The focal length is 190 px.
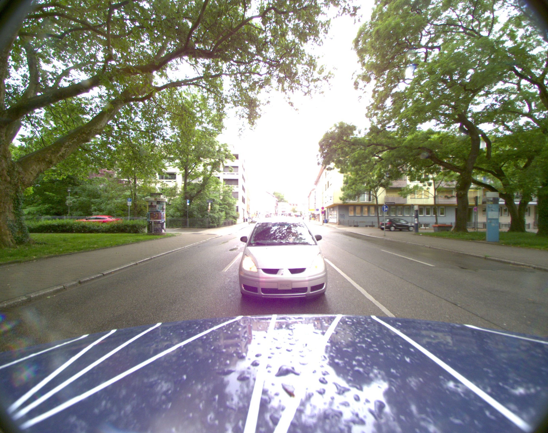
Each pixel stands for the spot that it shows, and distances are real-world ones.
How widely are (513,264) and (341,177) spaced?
2821 centimetres

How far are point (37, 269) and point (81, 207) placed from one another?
91.1 feet

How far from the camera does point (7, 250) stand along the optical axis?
6811 mm

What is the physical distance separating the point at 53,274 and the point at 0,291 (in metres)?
1.24

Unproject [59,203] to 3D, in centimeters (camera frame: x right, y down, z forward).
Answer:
(-2859, -203, 2547)

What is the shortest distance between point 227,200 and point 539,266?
33.9 metres

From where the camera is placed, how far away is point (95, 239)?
1165 cm

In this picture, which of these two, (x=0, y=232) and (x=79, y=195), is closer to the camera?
(x=0, y=232)

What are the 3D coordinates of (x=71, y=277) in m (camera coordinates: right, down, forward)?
(-5.59, 1.62, 5.28)

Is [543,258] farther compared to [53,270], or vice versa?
[543,258]

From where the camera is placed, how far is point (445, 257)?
8.17 m

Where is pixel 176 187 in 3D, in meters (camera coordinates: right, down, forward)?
(-17.16, -5.52, 33.50)

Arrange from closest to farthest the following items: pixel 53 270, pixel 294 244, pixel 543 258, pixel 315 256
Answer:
pixel 315 256
pixel 294 244
pixel 53 270
pixel 543 258

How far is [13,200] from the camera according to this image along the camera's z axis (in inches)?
278

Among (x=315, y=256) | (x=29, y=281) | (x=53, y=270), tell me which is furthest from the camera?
(x=53, y=270)

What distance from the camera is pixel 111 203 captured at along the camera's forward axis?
2654 centimetres

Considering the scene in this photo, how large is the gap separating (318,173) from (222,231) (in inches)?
1834

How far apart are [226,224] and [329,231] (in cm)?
1571

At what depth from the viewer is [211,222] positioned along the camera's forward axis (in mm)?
24172

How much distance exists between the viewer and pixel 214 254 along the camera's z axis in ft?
29.5

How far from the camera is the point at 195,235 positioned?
17391 millimetres

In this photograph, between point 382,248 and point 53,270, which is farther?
point 382,248

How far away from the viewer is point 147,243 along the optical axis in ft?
37.9
